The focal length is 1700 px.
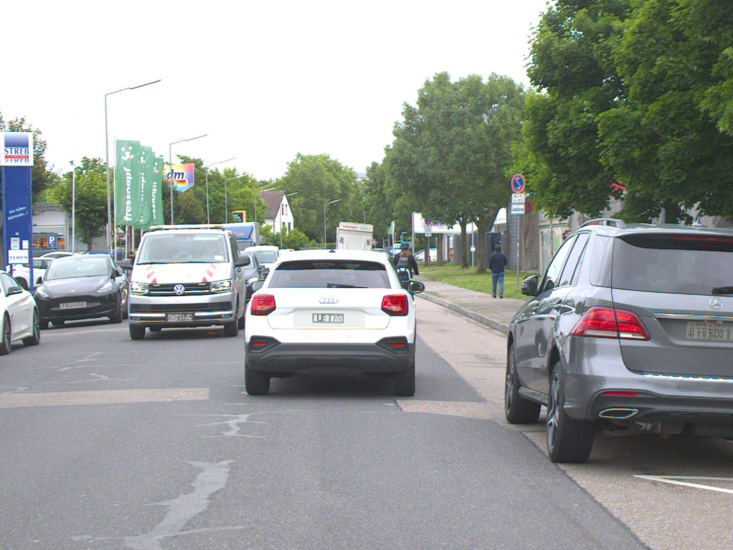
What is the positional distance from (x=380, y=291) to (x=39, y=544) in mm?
8349

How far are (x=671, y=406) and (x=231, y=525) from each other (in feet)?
11.4

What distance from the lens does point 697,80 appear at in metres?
32.5

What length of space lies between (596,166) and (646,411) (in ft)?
102

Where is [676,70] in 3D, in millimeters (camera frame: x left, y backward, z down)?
(-5911, -32268, -3883)

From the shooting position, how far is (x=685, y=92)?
111 ft

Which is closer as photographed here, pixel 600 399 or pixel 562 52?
pixel 600 399

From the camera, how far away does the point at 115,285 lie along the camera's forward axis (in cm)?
3771

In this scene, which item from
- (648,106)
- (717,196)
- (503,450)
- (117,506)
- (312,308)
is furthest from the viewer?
(648,106)

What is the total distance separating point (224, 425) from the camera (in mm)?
14615

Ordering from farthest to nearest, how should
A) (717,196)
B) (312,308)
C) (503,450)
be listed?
(717,196), (312,308), (503,450)

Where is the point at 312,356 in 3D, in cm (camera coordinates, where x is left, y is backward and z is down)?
(53, -1666, 79)

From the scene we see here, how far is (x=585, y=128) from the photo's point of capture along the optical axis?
4156 centimetres

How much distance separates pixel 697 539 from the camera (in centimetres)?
919

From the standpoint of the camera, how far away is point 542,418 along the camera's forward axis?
14.9 meters

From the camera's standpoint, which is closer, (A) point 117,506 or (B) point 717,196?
(A) point 117,506

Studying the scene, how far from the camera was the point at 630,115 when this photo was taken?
34252 millimetres

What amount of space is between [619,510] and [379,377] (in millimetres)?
7222

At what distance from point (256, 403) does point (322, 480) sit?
19.8ft

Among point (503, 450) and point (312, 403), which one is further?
point (312, 403)

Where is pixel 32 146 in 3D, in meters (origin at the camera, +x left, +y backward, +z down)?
(12.11, -61.69, -4.60)

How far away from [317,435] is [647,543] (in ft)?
16.9

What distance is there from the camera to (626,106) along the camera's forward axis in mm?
41158
